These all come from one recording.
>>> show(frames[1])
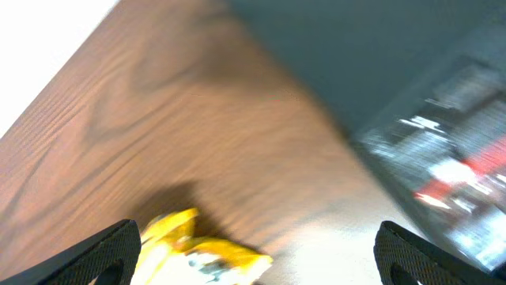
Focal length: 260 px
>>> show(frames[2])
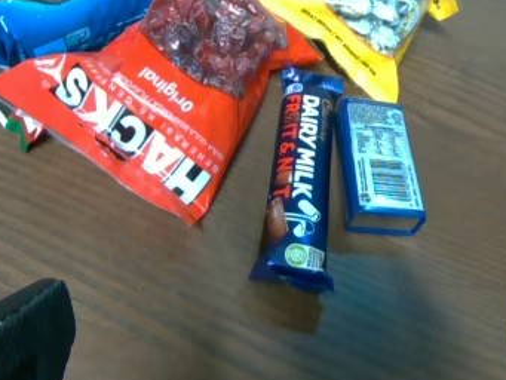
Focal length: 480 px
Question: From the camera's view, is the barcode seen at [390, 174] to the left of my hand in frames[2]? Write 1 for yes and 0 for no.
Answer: 0

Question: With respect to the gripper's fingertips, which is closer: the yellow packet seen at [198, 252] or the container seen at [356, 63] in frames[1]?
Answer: the yellow packet

